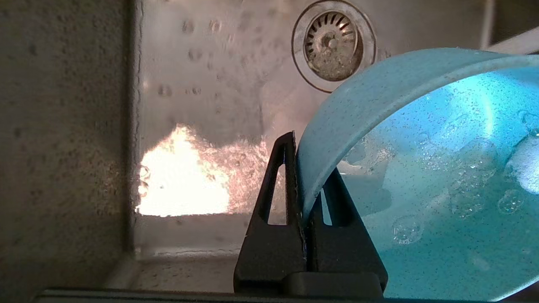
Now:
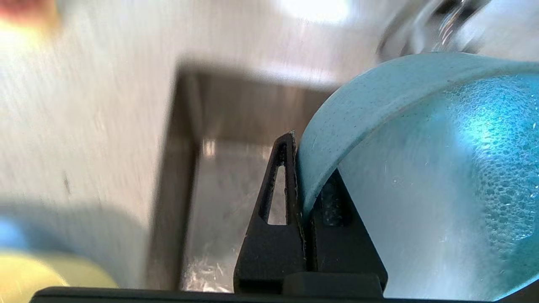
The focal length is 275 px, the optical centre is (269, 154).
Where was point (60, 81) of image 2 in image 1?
out of view
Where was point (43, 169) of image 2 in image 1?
out of view
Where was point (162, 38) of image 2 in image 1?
out of view
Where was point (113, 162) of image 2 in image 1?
out of view
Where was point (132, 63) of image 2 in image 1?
out of view
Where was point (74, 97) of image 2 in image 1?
out of view
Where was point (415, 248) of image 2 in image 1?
out of view
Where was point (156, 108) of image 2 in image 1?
out of view
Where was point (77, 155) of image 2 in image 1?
out of view
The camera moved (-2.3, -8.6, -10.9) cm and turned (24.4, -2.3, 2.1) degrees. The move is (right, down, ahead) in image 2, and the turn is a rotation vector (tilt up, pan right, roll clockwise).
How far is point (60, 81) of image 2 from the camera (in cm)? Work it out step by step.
In image 1: out of view, so can't triangulate
Depth ≈ 23.2 cm
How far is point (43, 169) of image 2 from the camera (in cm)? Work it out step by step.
In image 1: out of view, so can't triangulate
Depth ≈ 21.0 cm
